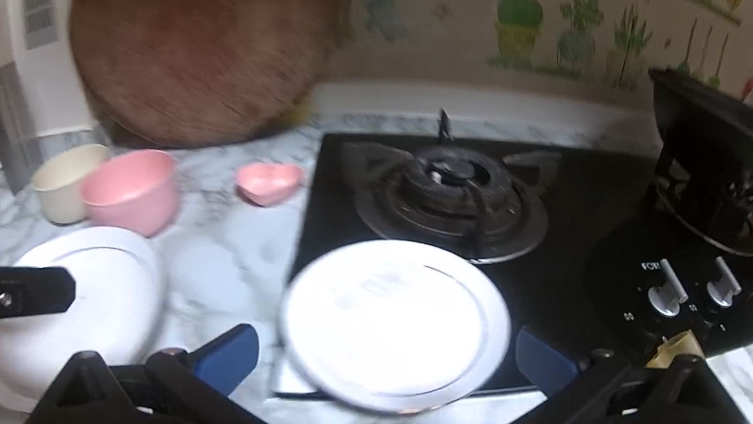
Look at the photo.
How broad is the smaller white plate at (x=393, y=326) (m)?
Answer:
0.157 metres
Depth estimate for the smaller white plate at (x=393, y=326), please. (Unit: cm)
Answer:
27.7 centimetres
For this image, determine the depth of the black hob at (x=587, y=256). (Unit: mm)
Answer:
359 millimetres
